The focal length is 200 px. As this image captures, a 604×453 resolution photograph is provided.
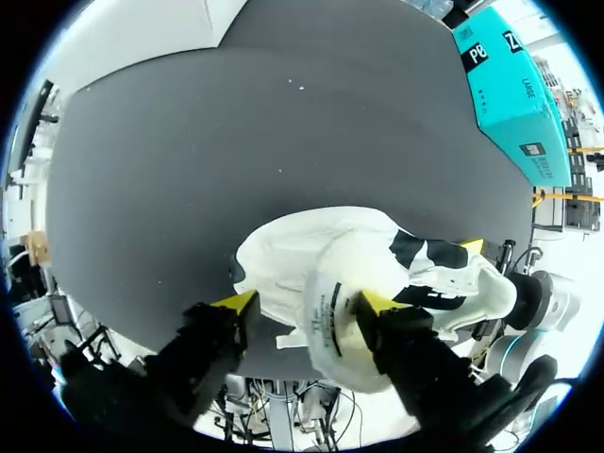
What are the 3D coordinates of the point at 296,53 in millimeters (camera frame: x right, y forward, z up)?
(-11, 166, 193)

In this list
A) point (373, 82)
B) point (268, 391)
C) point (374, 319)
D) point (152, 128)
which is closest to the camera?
point (374, 319)

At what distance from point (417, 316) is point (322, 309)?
0.047 metres

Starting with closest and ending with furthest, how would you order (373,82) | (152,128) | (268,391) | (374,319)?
(374,319)
(152,128)
(373,82)
(268,391)

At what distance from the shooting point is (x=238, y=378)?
0.655 m

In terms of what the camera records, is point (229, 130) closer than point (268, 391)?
Yes

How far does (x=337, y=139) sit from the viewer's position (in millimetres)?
183

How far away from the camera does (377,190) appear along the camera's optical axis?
194 millimetres

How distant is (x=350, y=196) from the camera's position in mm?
190

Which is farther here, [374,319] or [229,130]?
[229,130]

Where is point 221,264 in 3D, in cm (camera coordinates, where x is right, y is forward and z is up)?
(-8.3, 18.0, -4.1)

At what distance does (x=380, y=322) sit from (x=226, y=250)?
0.153 m

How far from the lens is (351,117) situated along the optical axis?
0.182 metres

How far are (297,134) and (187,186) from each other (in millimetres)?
119

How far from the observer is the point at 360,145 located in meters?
0.186

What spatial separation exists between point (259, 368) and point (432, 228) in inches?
11.02

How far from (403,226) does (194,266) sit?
0.226m

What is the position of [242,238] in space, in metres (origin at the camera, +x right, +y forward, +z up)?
(-0.060, 0.180, -0.015)

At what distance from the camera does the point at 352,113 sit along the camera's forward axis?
0.182 metres

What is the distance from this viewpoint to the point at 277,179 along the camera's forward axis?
0.179 meters

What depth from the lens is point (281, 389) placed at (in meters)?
0.735

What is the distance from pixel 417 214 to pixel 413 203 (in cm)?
1.4
